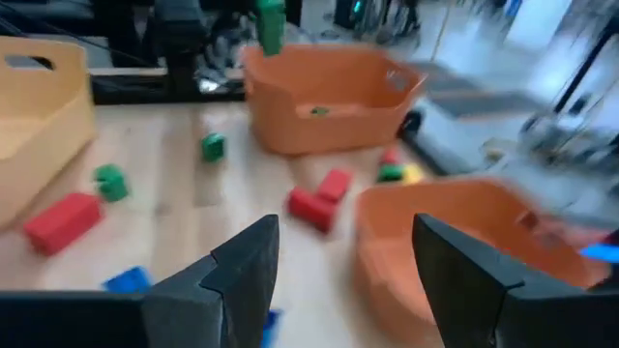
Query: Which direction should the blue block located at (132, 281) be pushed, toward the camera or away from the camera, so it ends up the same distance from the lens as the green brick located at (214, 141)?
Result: away from the camera
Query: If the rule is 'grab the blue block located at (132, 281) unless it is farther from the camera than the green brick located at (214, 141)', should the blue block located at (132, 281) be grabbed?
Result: yes
